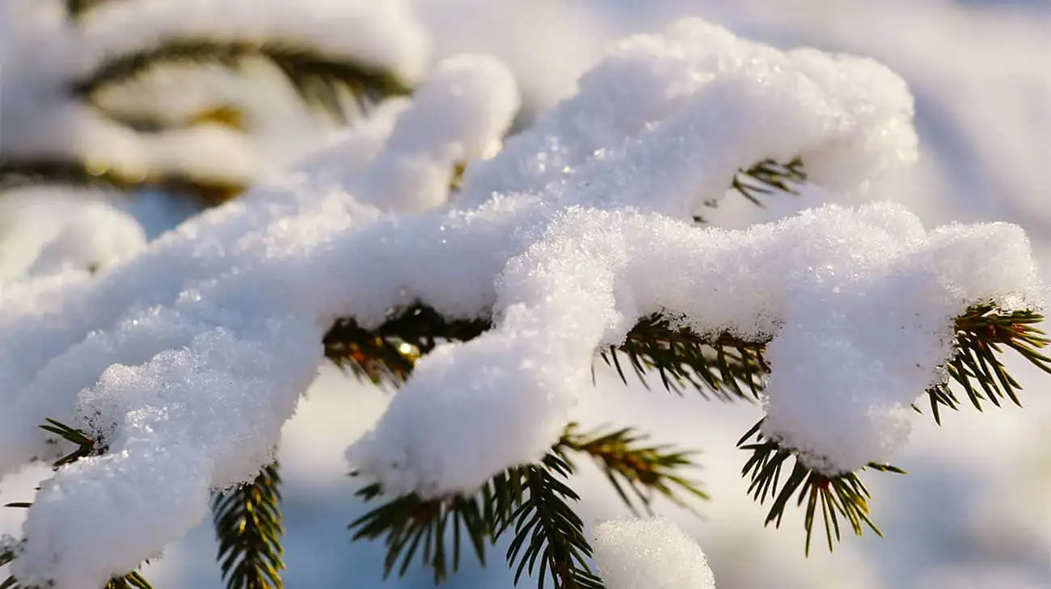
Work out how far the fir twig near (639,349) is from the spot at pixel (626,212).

1.2 inches.

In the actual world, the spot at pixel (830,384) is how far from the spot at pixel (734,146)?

2.9 inches.

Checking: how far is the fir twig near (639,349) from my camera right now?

9.3 inches.

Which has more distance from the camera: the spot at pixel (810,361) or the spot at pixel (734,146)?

The spot at pixel (734,146).

